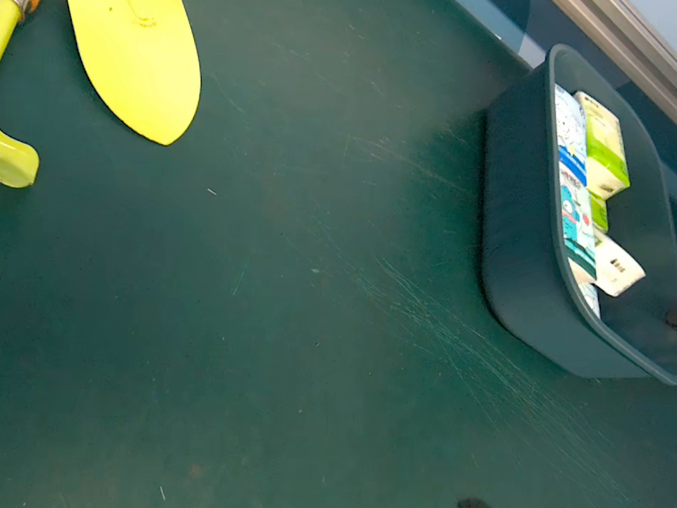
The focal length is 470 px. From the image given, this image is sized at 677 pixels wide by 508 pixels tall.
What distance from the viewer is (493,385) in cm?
35.4

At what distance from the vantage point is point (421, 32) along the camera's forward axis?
427mm

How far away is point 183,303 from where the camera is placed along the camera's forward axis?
0.217 metres

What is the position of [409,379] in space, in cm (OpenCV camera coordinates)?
(3.7, 7.0, 30.2)

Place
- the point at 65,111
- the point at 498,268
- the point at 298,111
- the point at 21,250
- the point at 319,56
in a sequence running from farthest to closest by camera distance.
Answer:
the point at 498,268
the point at 319,56
the point at 298,111
the point at 65,111
the point at 21,250

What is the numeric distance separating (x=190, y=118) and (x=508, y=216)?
0.765 feet

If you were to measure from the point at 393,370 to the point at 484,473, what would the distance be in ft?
0.282

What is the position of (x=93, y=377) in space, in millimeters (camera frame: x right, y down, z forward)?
(-102, 49, 181)

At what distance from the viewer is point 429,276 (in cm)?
34.1

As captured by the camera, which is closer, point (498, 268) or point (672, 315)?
point (498, 268)

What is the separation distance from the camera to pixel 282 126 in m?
0.289

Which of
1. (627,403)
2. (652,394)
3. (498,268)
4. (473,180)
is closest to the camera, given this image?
(498,268)

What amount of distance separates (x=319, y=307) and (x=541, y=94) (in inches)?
9.49

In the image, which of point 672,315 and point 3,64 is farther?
point 672,315

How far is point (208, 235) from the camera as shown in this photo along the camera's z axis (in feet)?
0.771

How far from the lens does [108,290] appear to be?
193mm

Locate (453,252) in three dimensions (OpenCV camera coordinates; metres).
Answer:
(0.075, -0.001, 0.366)

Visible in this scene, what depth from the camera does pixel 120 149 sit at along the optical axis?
21.3cm

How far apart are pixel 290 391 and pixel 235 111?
0.487 feet

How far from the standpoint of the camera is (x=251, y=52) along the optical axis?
11.35 inches

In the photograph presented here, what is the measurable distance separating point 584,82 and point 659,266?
150 millimetres

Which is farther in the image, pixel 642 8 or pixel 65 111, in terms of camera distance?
pixel 642 8

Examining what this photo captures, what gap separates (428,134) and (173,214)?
23.0cm
